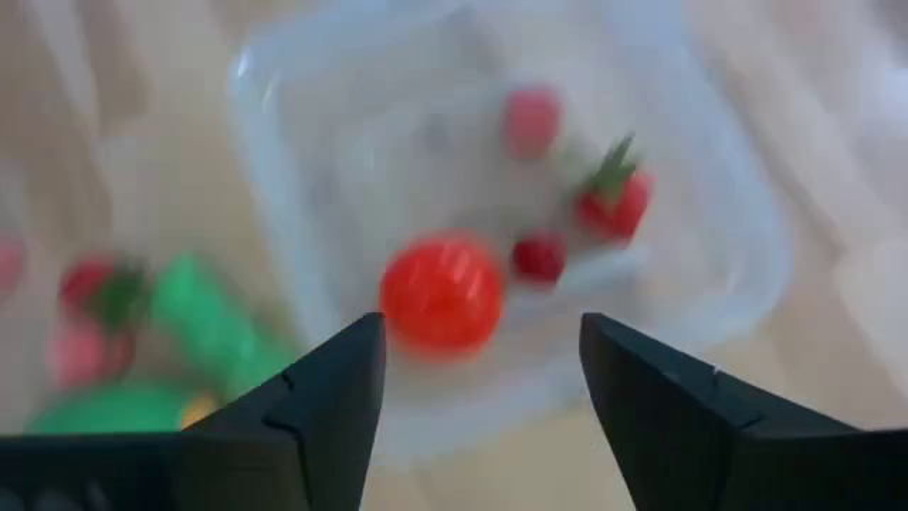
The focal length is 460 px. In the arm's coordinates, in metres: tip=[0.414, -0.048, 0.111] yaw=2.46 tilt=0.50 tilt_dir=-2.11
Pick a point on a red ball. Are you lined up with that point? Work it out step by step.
Red ball: pixel (443, 295)
Where the gripper would land: (494, 329)
Offset right in the image ≈ -0.021 m
Offset up in the image ≈ 0.014 m
Image right, in the arm's axes = (cos(yaw), sin(yaw)) = (cos(2.46), sin(2.46)) = (-0.777, 0.630)
Image up, in the arm's axes = (-sin(yaw), cos(yaw)) = (-0.630, -0.777)
Move = offset right * image right + offset up * image up = -0.021 * (-0.777, 0.630) + 0.014 * (-0.630, -0.777) = (0.007, -0.024) m
Target = tip + move = (0.414, -0.048) + (0.007, -0.024) = (0.421, -0.072) m
Length of the move = sqrt(0.007^2 + (-0.024)^2) = 0.025 m
Lined up (within 0.02 m)? 0.025 >= 0.02, so no
